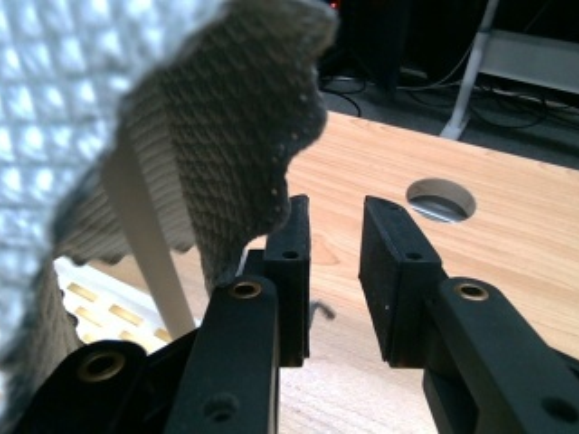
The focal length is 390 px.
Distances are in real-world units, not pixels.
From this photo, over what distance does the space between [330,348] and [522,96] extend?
5.966 ft

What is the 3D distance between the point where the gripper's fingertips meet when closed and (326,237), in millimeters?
148

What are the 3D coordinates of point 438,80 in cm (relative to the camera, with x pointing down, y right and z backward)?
(-60.0, 65.6, -169.9)

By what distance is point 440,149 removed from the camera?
32.9 cm

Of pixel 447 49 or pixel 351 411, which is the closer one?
pixel 351 411

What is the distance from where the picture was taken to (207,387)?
50 mm

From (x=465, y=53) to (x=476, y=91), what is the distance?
0.175 m

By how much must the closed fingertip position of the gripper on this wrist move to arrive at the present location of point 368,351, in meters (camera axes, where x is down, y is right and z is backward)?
(0.063, 0.028, -0.088)

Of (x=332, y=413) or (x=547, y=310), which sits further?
(x=547, y=310)

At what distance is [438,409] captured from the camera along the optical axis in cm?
7.0

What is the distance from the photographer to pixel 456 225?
0.864 ft

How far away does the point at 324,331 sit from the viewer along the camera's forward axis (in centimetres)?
21.0

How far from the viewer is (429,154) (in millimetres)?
324

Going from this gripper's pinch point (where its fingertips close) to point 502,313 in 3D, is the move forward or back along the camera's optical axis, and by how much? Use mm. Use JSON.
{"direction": "back", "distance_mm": 48}

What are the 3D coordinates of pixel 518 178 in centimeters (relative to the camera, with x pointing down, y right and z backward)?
(-3.0, 17.8, -29.9)

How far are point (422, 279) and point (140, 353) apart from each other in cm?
5.1

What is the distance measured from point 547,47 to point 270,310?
4.845 feet

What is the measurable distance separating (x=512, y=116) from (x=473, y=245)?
5.242 feet

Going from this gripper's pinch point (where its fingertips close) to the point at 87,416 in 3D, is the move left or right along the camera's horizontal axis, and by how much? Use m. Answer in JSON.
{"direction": "left", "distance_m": 0.038}

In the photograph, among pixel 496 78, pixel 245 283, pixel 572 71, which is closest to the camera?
pixel 245 283

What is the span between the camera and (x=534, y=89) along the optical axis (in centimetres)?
158.2

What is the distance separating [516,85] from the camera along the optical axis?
5.292 feet

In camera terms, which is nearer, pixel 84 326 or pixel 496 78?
pixel 84 326

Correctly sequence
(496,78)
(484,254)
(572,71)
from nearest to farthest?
(484,254), (572,71), (496,78)

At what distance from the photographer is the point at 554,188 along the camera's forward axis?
28.8 cm

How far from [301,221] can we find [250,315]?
34mm

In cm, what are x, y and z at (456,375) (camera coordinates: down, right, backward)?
(2.7, 2.9, -6.7)
